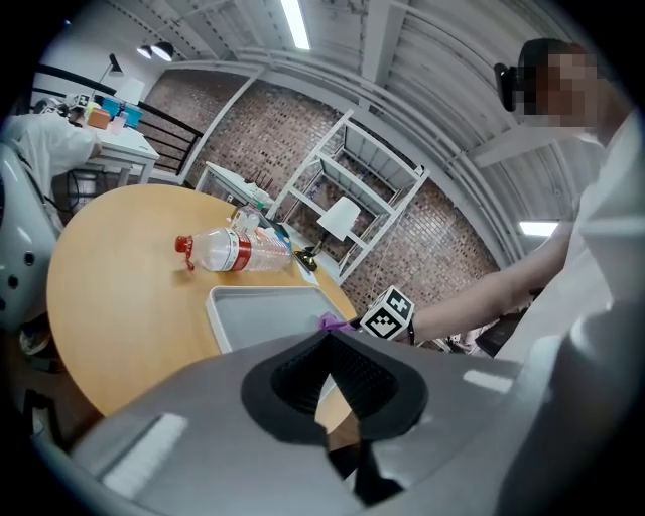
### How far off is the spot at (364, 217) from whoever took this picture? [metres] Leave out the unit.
1.891

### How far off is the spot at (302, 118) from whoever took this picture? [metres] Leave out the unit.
1.727

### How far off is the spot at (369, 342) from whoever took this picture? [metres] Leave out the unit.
0.087

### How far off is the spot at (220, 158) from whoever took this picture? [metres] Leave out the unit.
1.942

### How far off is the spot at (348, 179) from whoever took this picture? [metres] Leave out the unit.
1.445

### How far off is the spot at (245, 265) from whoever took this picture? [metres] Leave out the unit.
0.352

